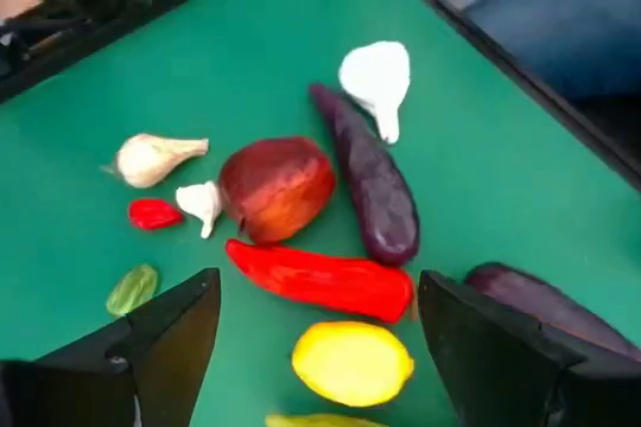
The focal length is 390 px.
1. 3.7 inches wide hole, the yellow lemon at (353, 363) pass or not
Yes.
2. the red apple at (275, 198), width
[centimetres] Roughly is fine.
7 centimetres.
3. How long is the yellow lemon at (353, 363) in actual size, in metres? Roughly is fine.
0.07 metres.
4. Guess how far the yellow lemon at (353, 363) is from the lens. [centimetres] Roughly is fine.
21 centimetres.
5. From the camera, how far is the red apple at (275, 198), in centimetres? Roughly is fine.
24 centimetres.
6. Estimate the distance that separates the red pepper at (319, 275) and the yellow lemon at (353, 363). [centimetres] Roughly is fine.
6 centimetres.
